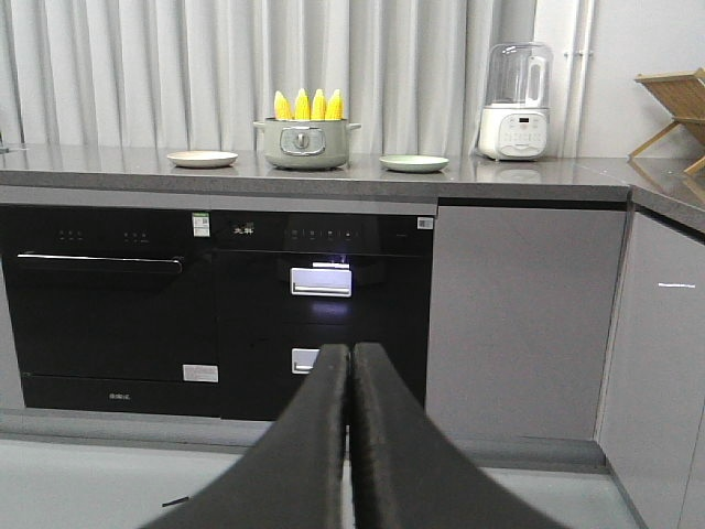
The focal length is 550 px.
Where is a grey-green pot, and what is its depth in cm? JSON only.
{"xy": [306, 147], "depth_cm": 145.2}
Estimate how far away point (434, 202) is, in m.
1.387
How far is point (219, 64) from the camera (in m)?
1.969
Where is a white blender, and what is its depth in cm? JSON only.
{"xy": [517, 101], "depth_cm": 177.1}
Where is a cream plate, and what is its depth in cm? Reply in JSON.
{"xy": [201, 160], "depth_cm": 149.6}
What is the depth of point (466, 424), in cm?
155.9
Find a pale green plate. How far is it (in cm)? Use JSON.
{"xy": [415, 164], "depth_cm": 147.2}
